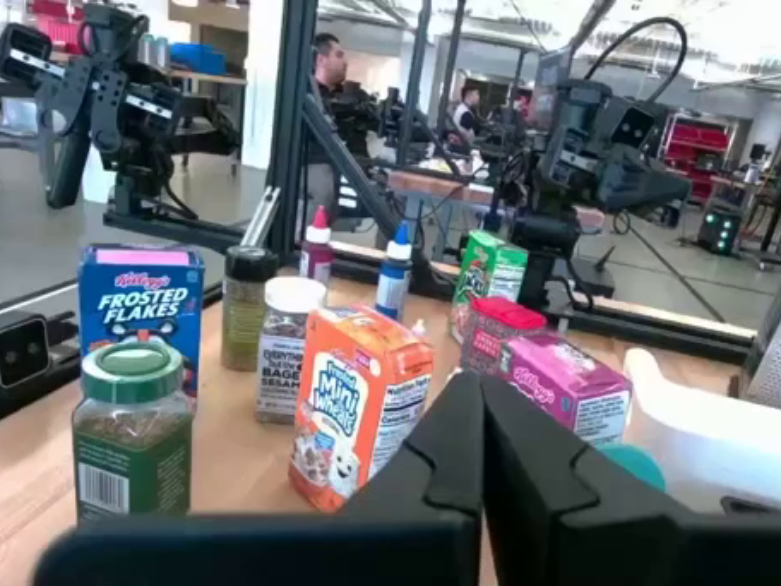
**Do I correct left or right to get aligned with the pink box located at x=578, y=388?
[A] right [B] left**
[A] right

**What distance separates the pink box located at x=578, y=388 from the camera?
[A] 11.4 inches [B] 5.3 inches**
[A] 11.4 inches

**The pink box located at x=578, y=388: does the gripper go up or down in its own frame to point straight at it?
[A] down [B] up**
[A] down

